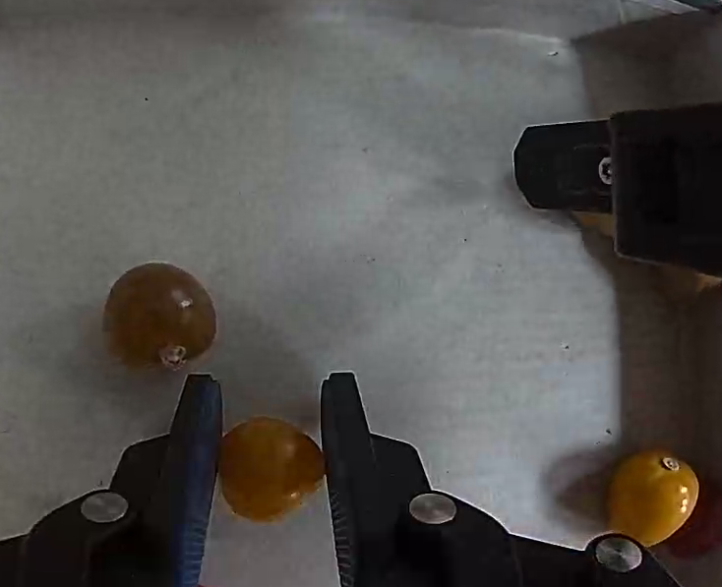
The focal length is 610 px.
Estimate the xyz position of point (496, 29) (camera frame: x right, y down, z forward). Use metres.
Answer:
(0.039, -0.072, 0.155)

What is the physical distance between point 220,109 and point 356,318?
2.34 inches

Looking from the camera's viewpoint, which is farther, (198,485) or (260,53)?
(260,53)

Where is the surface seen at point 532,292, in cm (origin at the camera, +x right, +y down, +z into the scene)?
(4.3, 0.0, 14.8)

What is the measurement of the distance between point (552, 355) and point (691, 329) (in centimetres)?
4.8

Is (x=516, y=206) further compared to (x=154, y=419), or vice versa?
(x=516, y=206)

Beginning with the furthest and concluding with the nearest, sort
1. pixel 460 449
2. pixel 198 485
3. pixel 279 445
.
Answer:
pixel 460 449
pixel 279 445
pixel 198 485

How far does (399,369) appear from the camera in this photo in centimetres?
14.0

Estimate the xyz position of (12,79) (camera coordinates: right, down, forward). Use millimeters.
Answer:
(-88, -54, 130)

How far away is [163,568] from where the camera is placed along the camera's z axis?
0.071 m

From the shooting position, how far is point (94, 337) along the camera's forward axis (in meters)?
0.128

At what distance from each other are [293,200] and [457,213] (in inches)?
1.58

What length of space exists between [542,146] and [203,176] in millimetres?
79

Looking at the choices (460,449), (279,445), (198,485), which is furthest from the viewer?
(460,449)

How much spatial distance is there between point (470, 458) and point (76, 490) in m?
0.092

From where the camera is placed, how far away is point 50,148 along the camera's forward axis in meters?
0.130

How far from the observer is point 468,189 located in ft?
0.486

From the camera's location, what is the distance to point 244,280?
0.136 meters

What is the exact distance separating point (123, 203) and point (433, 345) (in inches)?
3.14

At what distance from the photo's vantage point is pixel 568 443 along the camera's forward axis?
14.6 centimetres

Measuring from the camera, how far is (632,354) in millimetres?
152

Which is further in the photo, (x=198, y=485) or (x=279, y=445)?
(x=279, y=445)

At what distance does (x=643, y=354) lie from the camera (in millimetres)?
153
